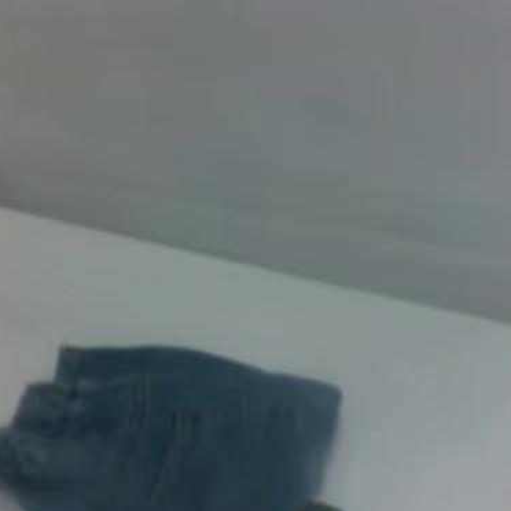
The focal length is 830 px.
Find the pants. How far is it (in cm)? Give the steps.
Position in the image: (179, 466)
Edges: (29, 386), (299, 509)
Size in the image = √((299 − 29)² + (509 − 386)²) = 297 px
Actual size ≈ 24.6 cm
Distance from the camera = focal length × actual size ÷ size in the image = 830 × 24.6 ÷ 297 = 68.7 cm
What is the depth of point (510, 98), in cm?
79.7
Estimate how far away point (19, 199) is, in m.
1.117
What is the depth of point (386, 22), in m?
0.790
